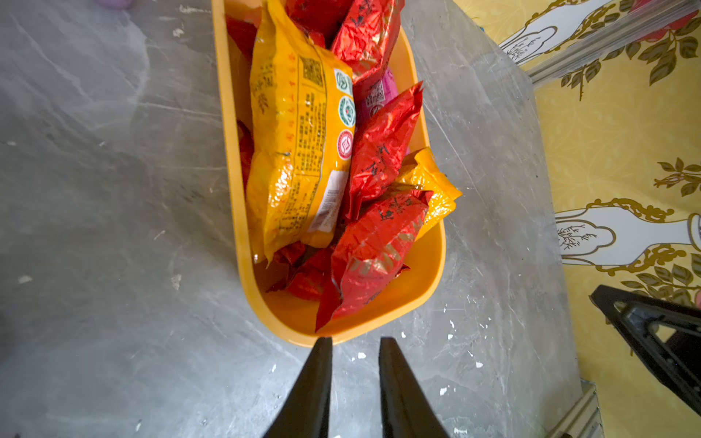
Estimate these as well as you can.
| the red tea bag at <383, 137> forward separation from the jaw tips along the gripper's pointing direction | 9.3 cm |
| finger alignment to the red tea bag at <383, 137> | 2.0 cm to the right; 5.8 cm up |
